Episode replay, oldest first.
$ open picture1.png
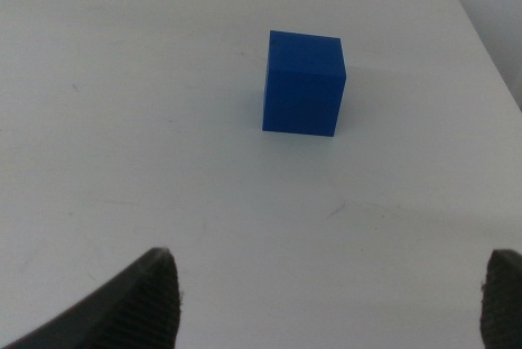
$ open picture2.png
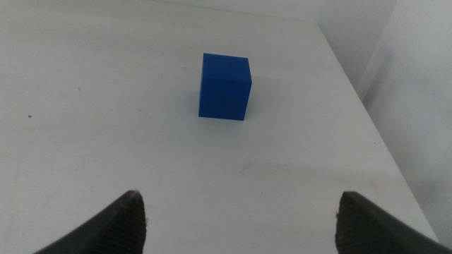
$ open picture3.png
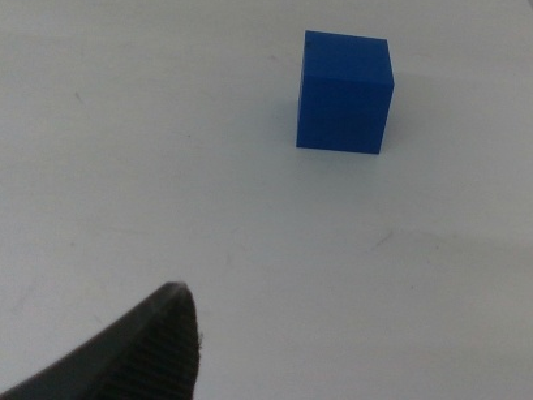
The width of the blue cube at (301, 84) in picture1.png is 5 cm.
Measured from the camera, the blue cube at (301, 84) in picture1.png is 33 cm away.
